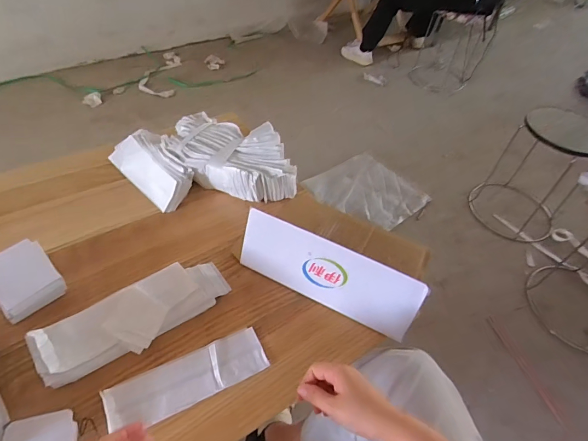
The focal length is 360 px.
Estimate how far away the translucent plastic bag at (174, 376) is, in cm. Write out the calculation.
Edge pixels: (105, 417), (262, 346)
Physical span ~ 27.0 cm
Span in pixels = sqrt((262 - 105)**2 + (417 - 346)**2) = 172 px
Distance from the camera = focal length * physical span / span in pixels = 360 * 27.0 / 172 = 56.5 cm
